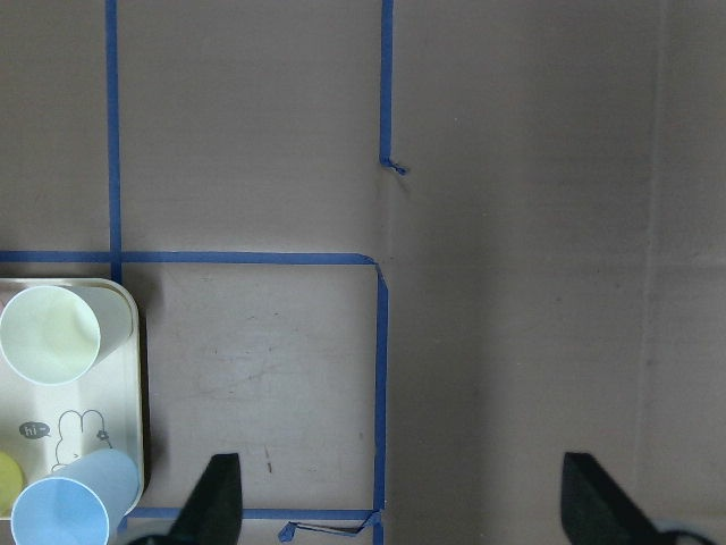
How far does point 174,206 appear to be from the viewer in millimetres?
469

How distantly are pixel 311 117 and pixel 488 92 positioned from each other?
15.7 cm

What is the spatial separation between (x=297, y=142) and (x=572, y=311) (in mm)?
289

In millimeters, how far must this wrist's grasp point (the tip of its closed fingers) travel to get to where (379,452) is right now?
343

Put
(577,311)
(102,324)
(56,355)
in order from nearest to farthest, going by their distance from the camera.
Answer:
(102,324) < (56,355) < (577,311)

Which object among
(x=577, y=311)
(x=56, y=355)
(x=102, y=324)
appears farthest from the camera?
(x=577, y=311)

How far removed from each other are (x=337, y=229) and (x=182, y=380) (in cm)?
19.8

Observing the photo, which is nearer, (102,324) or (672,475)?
(102,324)

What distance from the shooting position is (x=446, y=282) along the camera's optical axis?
474mm

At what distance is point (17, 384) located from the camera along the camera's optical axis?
1.578 feet

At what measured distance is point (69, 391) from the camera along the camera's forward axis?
481mm

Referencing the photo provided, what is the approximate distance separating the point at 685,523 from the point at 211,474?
0.529 metres

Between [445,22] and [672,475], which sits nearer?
[445,22]

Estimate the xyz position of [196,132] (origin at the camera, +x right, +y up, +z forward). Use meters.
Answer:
(-0.149, 0.125, 0.463)

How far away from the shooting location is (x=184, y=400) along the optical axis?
0.483 metres

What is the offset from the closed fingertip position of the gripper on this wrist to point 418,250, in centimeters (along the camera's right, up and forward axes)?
(3.4, 7.9, 31.1)

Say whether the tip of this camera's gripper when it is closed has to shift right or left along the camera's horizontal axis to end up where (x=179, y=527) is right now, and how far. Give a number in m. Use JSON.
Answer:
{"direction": "left", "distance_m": 0.051}

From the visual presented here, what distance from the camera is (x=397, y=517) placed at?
491mm

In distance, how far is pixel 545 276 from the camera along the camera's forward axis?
474 millimetres

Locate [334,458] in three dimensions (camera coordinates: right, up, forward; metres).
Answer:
(-0.029, -0.169, 0.486)

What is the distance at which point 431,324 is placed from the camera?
47.7 cm

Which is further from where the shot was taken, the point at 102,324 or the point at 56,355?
the point at 56,355

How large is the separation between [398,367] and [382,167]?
0.592 feet

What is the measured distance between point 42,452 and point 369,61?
46.3cm

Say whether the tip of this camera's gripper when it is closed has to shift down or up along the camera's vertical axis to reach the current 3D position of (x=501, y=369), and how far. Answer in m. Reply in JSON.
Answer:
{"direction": "down", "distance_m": 0.029}

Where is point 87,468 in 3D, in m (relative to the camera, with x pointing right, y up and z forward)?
(-0.227, -0.158, 0.430)

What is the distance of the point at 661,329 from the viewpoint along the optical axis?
478 millimetres
